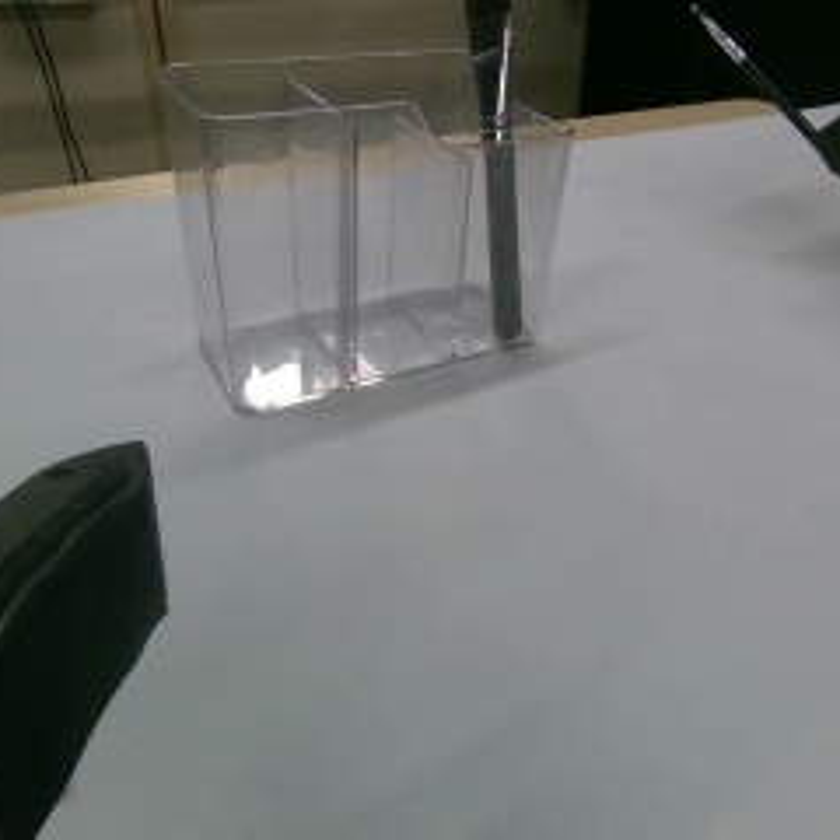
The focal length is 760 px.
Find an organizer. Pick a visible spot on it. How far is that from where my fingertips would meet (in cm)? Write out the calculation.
Where the fingertips would meet: at (503, 470), depth ≈ 11.4 cm
Organizer: at (337, 162), depth ≈ 22.4 cm
Ahead = object depth - fingertip depth = 22.4 - 11.4 = 11.0 cm
Right of the fingertips ≈ -3.9 cm
Down from the fingertips ≈ -8.3 cm
Distance = sqrt(ahead^2 + right^2 + down^2) = sqrt(11.0^2 + (-3.9)^2 + (-8.3)^2) = 14.3 cm
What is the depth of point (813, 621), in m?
0.209
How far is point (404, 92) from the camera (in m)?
0.279
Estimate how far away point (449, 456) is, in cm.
25.4
